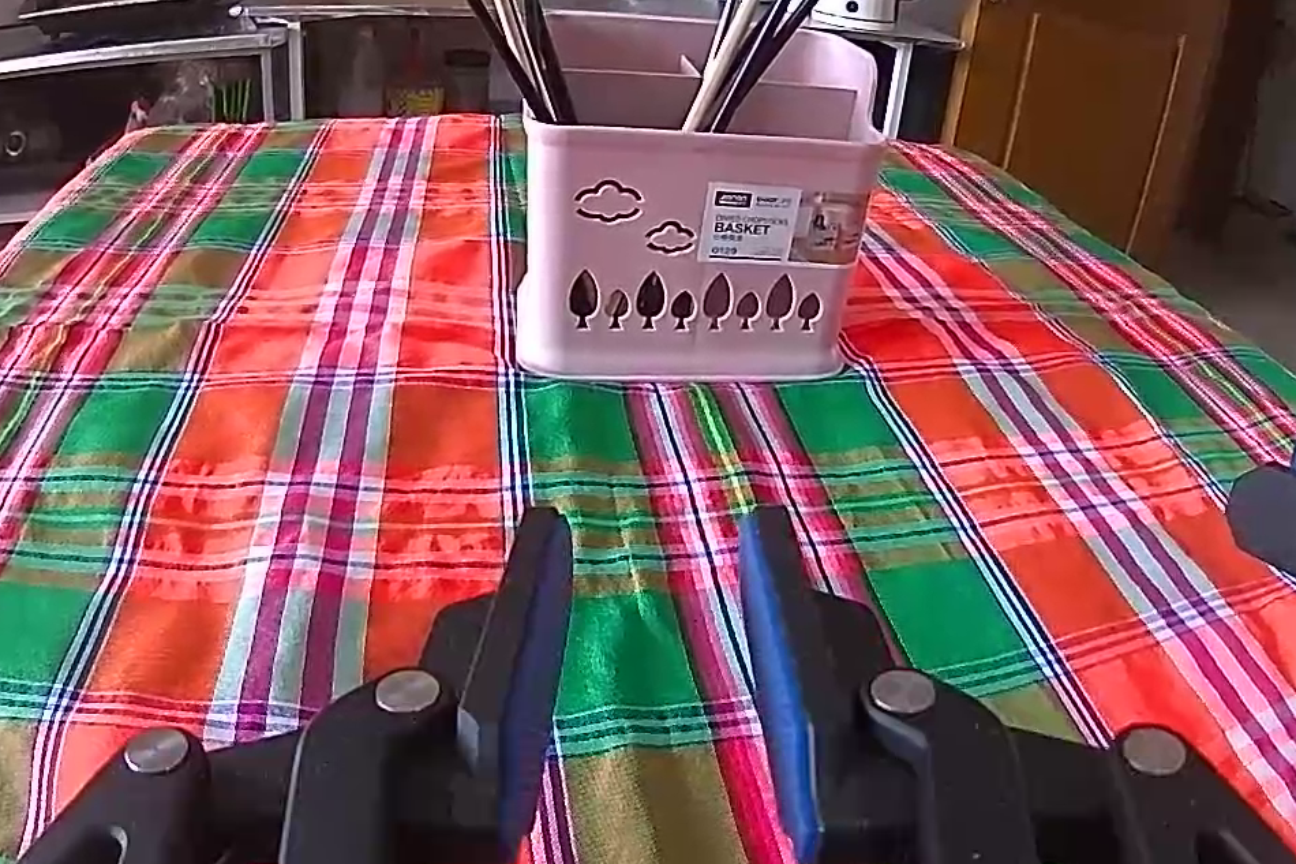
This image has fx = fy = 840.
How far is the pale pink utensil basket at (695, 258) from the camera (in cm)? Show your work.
Physical size ≈ 13.9 cm
Edges: (527, 193), (866, 214)
Apparent size = √((866 - 527)² + (214 - 193)²) = 340 px
Depth = focal length × physical size / apparent size = 840 × 13.9 / 340 = 34.3 cm
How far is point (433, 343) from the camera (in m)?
0.357
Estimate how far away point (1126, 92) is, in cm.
156.8
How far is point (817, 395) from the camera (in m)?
0.358
